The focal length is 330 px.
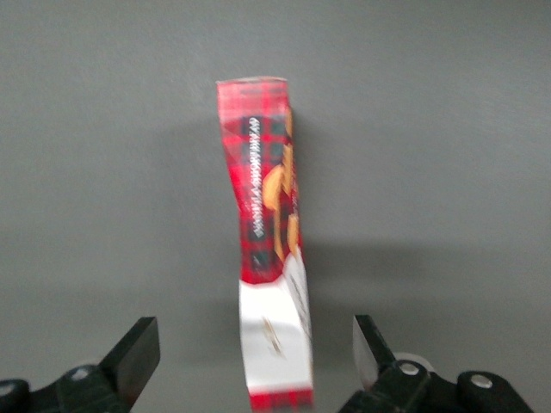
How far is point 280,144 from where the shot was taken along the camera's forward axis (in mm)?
188

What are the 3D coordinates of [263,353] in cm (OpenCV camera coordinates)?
(-0.9, 8.9, 20.9)

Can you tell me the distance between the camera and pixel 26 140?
288mm

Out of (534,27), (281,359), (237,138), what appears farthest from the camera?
(534,27)

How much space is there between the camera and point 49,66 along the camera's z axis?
0.280m

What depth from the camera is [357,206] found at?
29.1 centimetres

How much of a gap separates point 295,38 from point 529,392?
38.3 centimetres

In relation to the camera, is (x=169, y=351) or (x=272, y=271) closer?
(x=272, y=271)

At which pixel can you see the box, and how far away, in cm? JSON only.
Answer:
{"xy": [263, 197], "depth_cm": 19.3}

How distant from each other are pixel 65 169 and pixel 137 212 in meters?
0.072

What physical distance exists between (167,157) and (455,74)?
25.3 centimetres

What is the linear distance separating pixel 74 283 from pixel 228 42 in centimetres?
25.4

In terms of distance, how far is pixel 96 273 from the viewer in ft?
0.990

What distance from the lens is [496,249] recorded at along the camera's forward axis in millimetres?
295

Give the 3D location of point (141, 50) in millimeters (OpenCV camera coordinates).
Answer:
(-114, -134, 277)

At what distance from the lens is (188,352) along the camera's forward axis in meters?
0.310

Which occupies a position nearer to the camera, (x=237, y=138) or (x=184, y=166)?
(x=237, y=138)

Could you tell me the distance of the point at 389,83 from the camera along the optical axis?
0.913 ft
